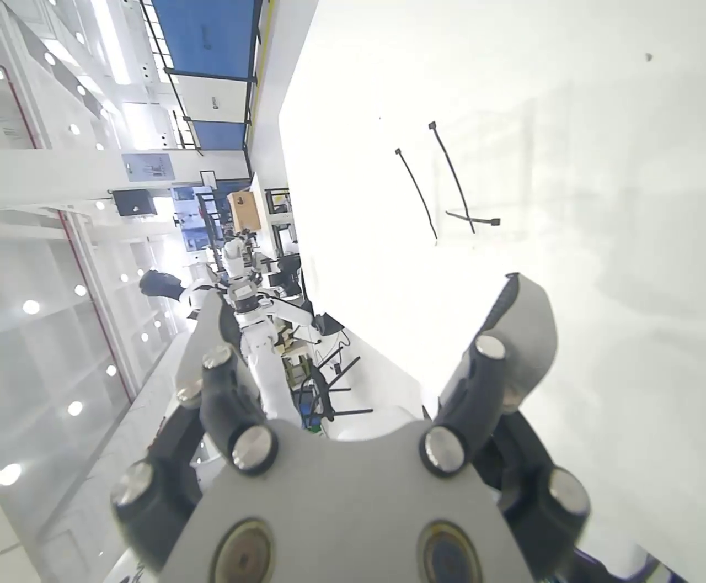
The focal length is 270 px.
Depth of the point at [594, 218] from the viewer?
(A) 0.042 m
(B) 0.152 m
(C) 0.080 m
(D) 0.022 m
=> B
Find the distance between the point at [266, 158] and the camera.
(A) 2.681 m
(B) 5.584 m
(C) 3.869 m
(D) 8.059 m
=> C
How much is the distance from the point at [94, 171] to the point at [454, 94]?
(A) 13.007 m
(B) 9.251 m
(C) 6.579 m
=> C
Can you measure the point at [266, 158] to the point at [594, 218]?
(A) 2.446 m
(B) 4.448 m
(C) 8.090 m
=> B
